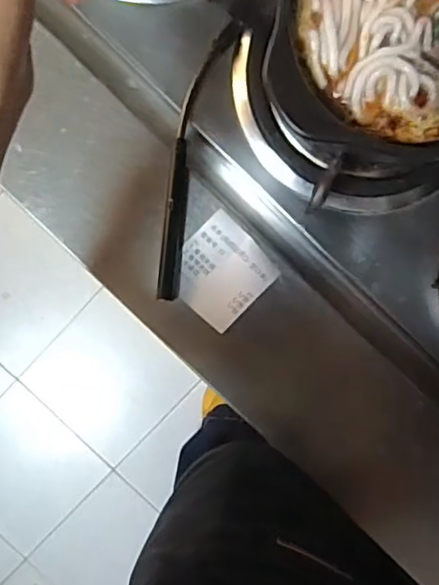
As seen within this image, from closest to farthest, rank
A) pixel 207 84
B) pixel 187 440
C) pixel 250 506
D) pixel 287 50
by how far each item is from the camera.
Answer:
pixel 287 50, pixel 207 84, pixel 250 506, pixel 187 440

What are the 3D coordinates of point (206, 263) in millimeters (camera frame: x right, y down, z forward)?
(-12, -24, 519)

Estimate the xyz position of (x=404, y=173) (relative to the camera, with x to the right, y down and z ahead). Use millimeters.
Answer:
(156, -100, 522)

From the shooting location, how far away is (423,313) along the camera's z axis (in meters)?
0.528

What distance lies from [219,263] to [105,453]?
0.929m

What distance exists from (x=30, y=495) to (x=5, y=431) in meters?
0.160

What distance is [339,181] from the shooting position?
519mm

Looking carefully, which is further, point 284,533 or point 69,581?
point 69,581

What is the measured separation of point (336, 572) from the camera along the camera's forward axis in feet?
1.692

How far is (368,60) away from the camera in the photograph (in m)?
0.387

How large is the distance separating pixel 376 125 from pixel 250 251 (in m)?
0.161

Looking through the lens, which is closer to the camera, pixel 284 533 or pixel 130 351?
pixel 284 533

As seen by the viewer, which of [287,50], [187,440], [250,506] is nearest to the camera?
[287,50]

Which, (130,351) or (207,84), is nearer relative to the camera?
(207,84)

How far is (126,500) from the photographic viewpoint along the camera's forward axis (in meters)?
1.291

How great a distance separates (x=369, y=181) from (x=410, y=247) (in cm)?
6.6

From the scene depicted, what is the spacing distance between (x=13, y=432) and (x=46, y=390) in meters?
0.130

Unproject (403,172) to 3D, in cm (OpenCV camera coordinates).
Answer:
(15.5, -10.1, 52.2)

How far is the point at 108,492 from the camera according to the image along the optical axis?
1.305 m

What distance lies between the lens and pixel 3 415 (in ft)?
4.361

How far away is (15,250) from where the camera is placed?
1.267 m

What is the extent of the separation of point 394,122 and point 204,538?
0.364m

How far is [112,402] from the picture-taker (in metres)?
1.316
